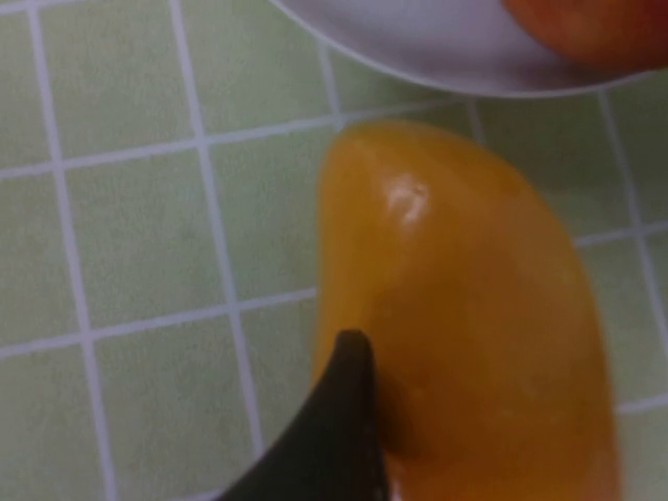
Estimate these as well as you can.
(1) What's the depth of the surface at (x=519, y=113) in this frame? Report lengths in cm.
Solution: 20.2 cm
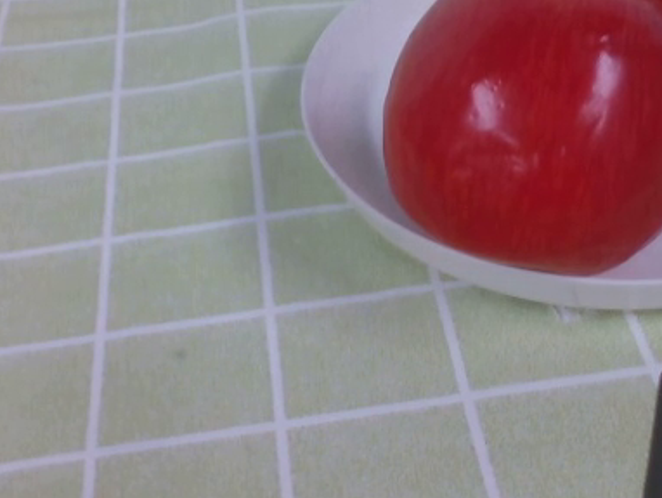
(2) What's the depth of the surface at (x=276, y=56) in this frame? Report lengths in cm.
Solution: 38.6 cm
